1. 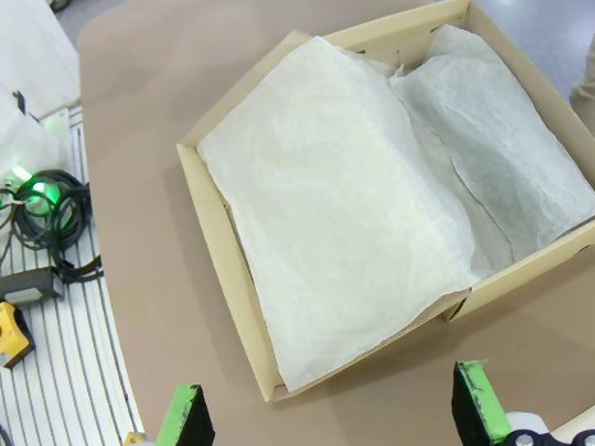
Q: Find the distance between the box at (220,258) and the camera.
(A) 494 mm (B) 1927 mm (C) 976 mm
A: (A)
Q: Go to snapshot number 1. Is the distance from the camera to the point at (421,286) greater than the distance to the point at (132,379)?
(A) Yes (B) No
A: (B)
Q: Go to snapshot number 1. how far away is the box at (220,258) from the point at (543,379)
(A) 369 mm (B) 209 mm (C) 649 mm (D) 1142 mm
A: (A)
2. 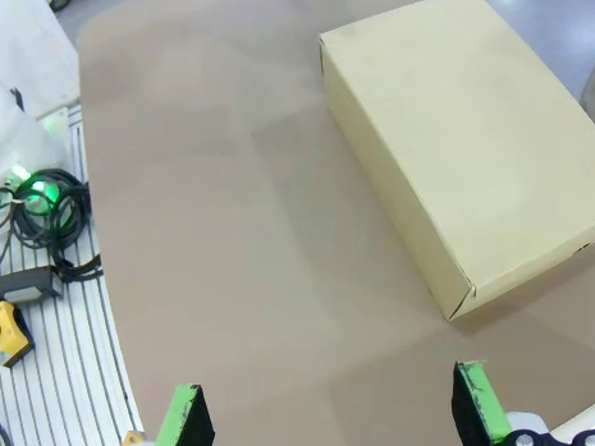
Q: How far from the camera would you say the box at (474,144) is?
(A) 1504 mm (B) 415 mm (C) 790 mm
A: (B)
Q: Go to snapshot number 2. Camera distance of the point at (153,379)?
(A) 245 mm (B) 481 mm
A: (B)
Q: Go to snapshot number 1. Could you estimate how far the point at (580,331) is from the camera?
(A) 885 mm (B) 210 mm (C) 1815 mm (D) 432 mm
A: (D)
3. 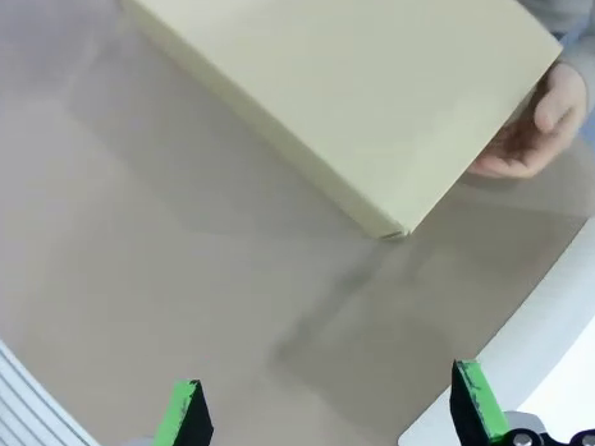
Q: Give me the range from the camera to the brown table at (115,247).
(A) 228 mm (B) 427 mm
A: (B)
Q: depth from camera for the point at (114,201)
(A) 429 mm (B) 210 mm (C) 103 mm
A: (A)
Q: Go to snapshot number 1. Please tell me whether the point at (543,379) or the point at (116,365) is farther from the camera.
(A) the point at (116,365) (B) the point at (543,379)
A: (A)
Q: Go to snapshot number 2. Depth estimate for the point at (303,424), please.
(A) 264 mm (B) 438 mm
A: (B)
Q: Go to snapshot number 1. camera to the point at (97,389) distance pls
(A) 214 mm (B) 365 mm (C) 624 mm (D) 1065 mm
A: (C)
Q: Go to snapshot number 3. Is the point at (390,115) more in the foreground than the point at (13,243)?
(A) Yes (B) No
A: (A)
